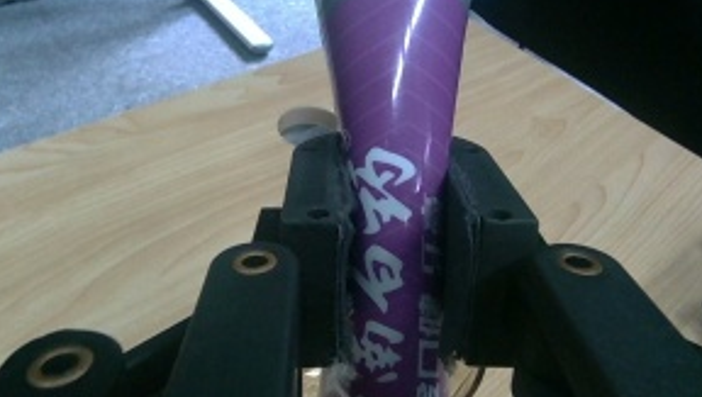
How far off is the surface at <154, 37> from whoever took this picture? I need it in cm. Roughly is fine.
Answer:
About 151 centimetres.
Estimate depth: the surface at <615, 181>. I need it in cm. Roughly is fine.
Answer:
About 40 centimetres.
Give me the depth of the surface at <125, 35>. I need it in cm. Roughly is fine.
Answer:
About 150 centimetres.
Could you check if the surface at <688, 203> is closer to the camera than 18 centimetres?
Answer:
No.
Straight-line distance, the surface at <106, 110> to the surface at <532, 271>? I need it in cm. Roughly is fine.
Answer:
About 137 centimetres.
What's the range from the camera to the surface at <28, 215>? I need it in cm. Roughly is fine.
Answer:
About 31 centimetres.
